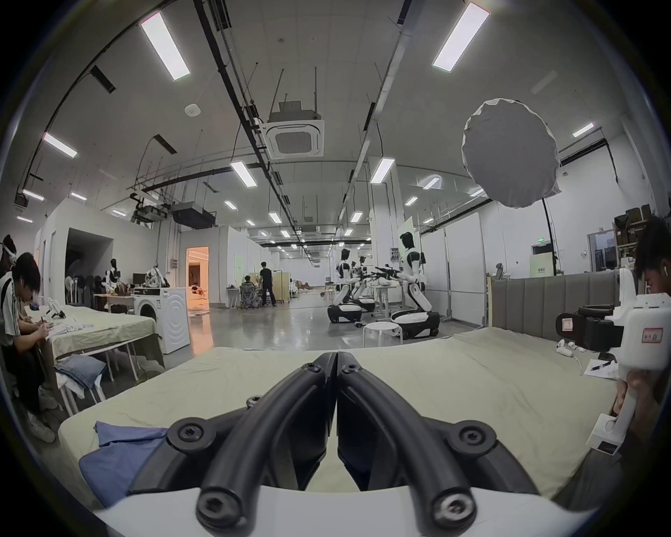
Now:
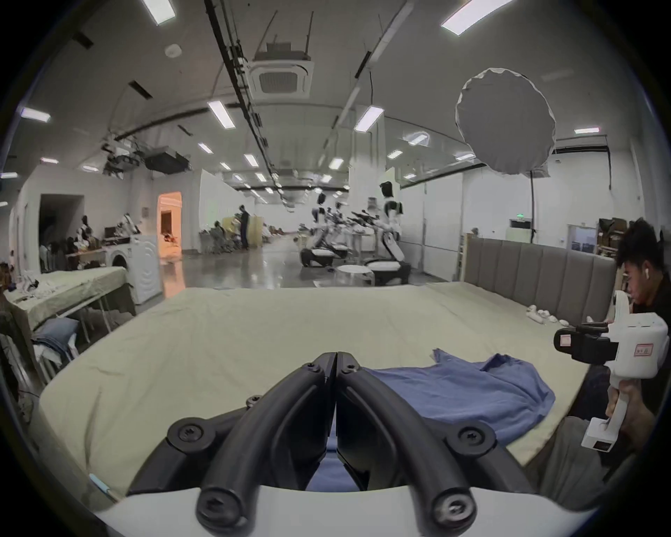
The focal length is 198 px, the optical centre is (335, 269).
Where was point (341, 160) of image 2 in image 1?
[360, 213]
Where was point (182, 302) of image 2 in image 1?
[212, 361]
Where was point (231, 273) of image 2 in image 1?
[259, 329]
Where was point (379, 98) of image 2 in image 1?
[389, 149]
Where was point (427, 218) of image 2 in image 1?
[451, 261]
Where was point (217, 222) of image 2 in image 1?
[248, 277]
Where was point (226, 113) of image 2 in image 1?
[248, 172]
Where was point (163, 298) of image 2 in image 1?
[191, 352]
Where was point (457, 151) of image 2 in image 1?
[470, 188]
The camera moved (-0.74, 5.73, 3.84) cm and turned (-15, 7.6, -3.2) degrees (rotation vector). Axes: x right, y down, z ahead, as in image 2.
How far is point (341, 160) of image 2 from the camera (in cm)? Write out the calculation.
In image 1: (360, 213)
Lens distortion: too large to triangulate
Depth ≈ 695.7 cm
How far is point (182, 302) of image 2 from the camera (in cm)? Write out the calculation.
In image 1: (212, 361)
Lens distortion: too large to triangulate
Depth ≈ 80.9 cm
